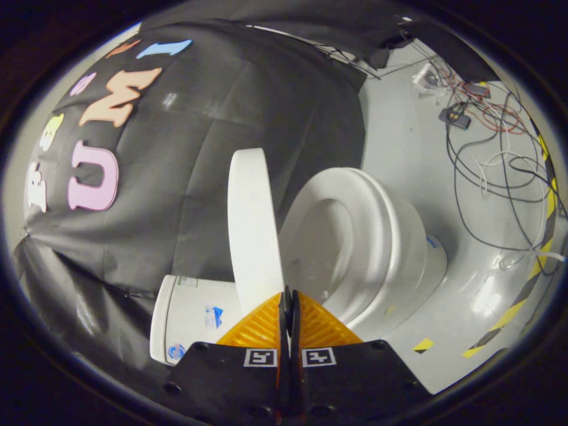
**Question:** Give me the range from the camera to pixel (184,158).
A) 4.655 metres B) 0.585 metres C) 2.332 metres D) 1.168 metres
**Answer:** B) 0.585 metres

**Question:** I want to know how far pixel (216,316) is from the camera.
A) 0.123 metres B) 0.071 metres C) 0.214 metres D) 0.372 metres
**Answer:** D) 0.372 metres

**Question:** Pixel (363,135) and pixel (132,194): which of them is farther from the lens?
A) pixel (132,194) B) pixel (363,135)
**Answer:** B) pixel (363,135)

